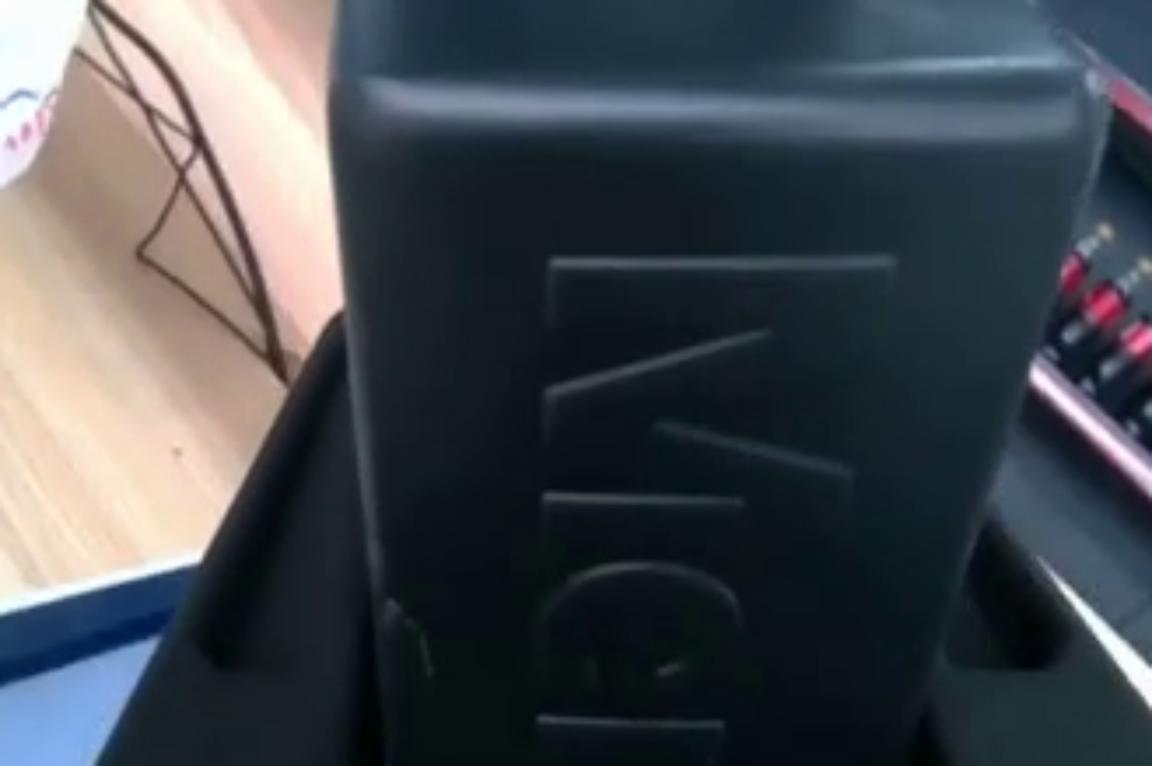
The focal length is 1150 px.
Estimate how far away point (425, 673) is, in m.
0.07
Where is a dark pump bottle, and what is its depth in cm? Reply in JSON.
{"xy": [716, 110], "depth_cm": 5.3}
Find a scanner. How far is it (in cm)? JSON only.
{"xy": [625, 631], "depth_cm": 6.9}
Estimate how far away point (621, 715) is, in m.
0.07
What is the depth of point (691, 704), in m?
0.07
